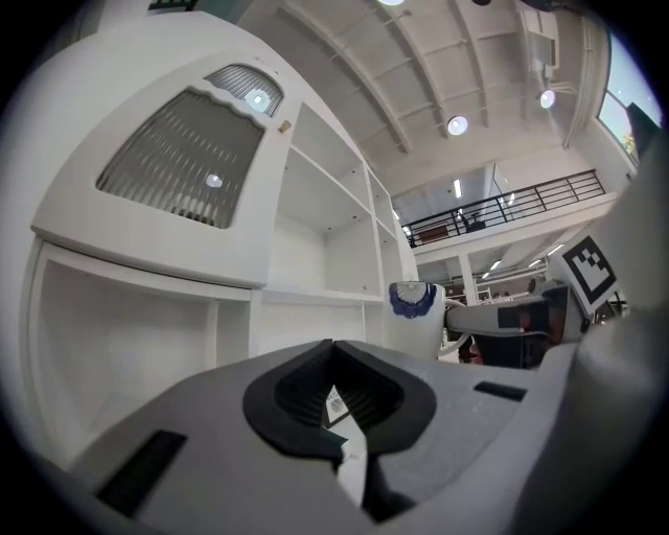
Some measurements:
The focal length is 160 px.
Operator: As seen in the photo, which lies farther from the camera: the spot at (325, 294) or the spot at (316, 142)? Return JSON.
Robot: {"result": "spot at (316, 142)"}
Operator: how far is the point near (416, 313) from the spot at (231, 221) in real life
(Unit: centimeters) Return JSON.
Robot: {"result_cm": 24.5}
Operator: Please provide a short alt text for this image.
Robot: A fisheye view of a gripper in front of white shelving inside a building with a railed upper level.
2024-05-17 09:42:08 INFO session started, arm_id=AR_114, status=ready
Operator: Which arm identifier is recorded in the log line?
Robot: AR_114
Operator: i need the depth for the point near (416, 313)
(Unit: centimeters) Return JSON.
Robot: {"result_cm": 15.1}
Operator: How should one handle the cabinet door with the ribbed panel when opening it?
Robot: Pull it gently by its small knob.
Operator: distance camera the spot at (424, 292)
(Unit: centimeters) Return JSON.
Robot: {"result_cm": 15.4}
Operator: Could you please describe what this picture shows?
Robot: The picture shows a grey and black gripper facing a white cabinet with empty open shelves and a ribbed-panel door, with a black-railed upper level and round ceiling lights in the background.
